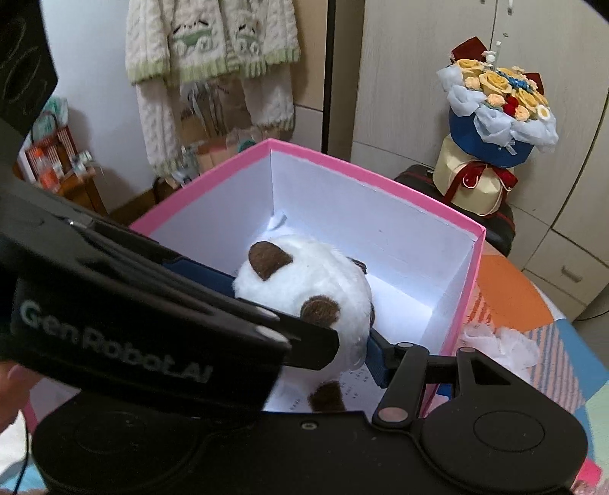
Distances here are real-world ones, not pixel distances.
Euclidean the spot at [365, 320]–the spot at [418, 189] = 62.4 cm
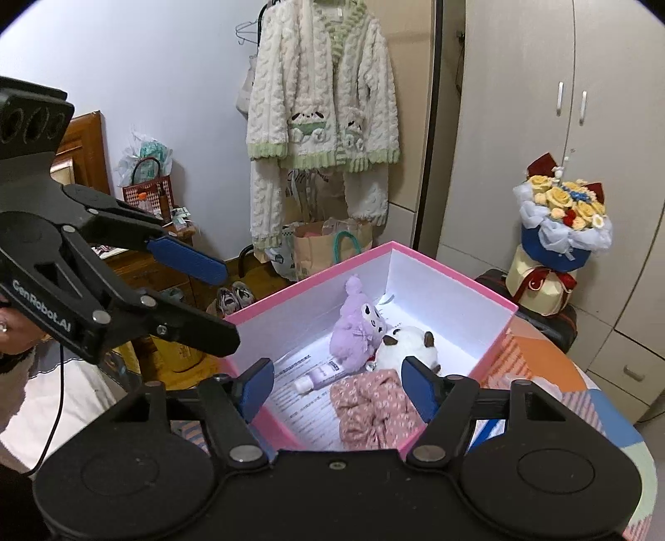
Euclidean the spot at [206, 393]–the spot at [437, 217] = 126.2 cm
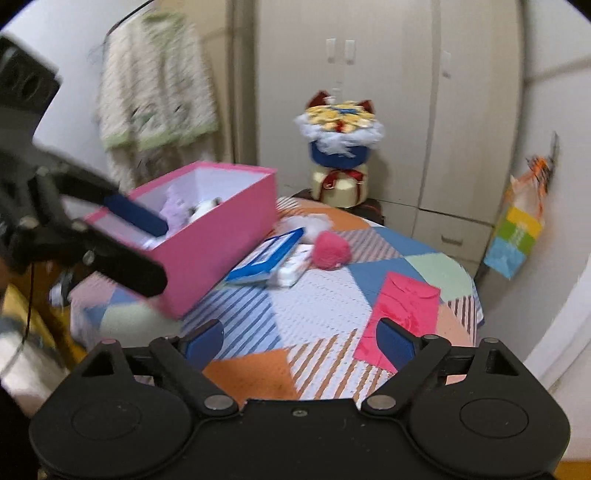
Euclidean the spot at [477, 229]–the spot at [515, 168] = 31.9 cm
